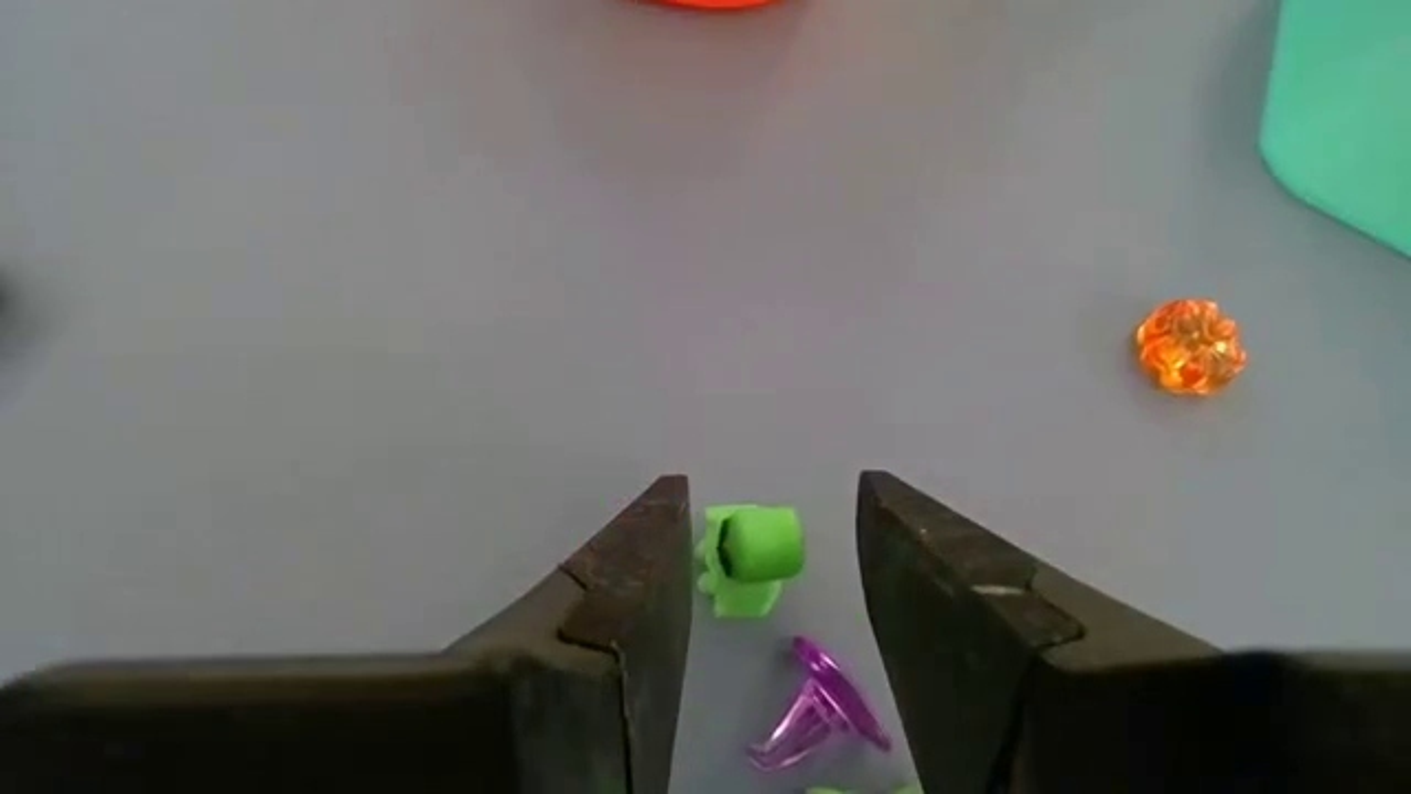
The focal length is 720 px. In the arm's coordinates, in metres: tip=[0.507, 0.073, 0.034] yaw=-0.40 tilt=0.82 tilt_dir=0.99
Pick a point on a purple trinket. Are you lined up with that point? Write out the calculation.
Purple trinket: at (814, 704)
Where the gripper would land, going straight down: (727, 559)
Error right in the image ≈ 0.015 m
Error up in the image ≈ -0.025 m
Image right, in the arm's axes = (cos(yaw), sin(yaw)) = (cos(-0.40), sin(-0.40)) = (0.921, -0.389)
Image up, in the arm's axes = (-sin(yaw), cos(yaw)) = (0.389, 0.921)
Move = error right × image right + error up × image up = 0.015 × (0.921, -0.389) + (-0.025) × (0.389, 0.921) = (0.004, -0.029) m
Target = tip + move = (0.507, 0.073) + (0.004, -0.029) = (0.511, 0.044) m
Length of the move = √(0.004² + (-0.029)²) = 0.029 m
Lined up (within 0.02 m)? 0.029 ≥ 0.02, so no
